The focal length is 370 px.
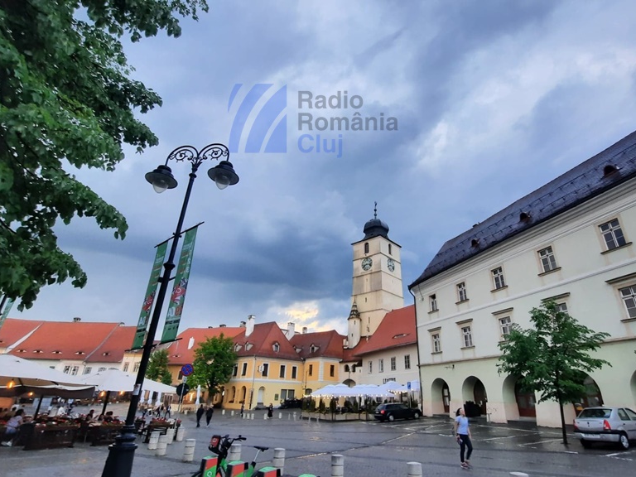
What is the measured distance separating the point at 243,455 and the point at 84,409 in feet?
144

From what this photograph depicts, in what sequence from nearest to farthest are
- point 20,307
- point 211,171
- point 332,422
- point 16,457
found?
1. point 20,307
2. point 211,171
3. point 16,457
4. point 332,422

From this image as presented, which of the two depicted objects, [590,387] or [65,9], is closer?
[65,9]

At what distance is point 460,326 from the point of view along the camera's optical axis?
2616 cm

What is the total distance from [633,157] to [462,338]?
15.3 m

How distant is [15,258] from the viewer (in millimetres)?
5017

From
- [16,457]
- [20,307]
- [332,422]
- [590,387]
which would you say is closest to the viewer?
[20,307]

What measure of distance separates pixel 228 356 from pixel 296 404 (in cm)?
1155

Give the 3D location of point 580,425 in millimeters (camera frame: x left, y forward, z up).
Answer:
(-10035, 13138, -7114)

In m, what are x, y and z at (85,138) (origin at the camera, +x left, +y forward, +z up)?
(2.89, 5.01, 1.26)

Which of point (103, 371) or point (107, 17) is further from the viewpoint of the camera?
point (103, 371)

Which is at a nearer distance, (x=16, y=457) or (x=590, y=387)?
(x=16, y=457)

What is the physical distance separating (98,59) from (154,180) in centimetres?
298

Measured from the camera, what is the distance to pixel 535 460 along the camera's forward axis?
1091 centimetres

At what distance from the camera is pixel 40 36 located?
533 cm

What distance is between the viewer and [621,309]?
16444 millimetres

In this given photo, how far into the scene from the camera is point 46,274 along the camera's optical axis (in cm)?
583

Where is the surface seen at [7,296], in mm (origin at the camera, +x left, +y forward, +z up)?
(4274, 5644, -805)

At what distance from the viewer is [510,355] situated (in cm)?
1572

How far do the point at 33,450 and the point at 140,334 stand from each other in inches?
385

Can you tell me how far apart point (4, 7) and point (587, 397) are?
83.5 feet

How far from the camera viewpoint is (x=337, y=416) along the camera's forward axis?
106 ft

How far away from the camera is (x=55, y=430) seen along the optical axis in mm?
14410
